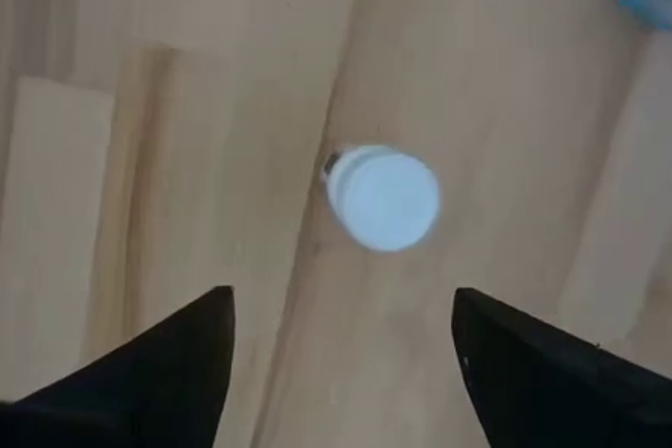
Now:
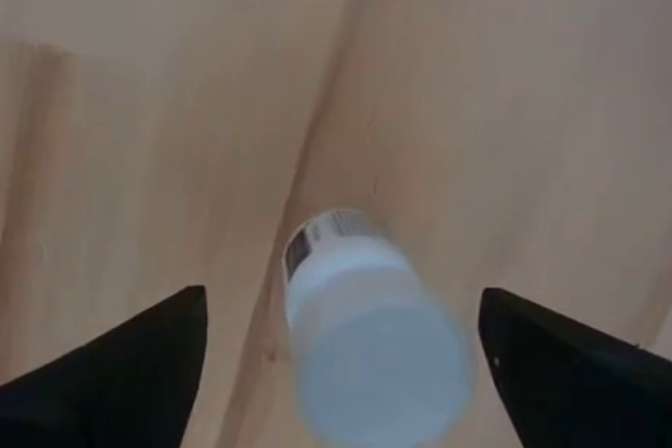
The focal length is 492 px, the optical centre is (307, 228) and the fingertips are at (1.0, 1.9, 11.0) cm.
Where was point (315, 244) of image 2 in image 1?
[344, 156]
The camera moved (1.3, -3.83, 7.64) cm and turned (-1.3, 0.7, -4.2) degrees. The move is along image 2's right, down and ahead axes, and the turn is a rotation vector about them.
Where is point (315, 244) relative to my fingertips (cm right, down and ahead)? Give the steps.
Same point in image 1: (344, 156)
Lens distortion: small
Corrected for the turn = (344, 156) rotated by (1.3, -0.7, 4.2) degrees = (344, 147)
Disparity in y = 147 - 244 = -97 px
Pixels from centre = 147 - 228 = -81 px
Depth = (focal length × move down - pixels from centre × move ahead) / disparity = (492 × (-3.83) - (-81) × 7.64) / (-97) = (-1884.36 - (-618.84)) / (-97) = -1265.52 / (-97) = 13.0 cm
Right of the camera = (x - centre x) × depth / focal length = (315 - 307) × 13.0 / 492 = 0.2 cm
Down from the camera = (y - centre y) × depth / focal length = (244 - 228) × 13.0 / 492 = 0.4 cm
Offset = (right, down, depth) - fingertips = (0.2, 0.4, 13.0) - (1.0, 1.9, 11.0) = (-0.8, -1.5, 2.0) cm
Between the fingers? no
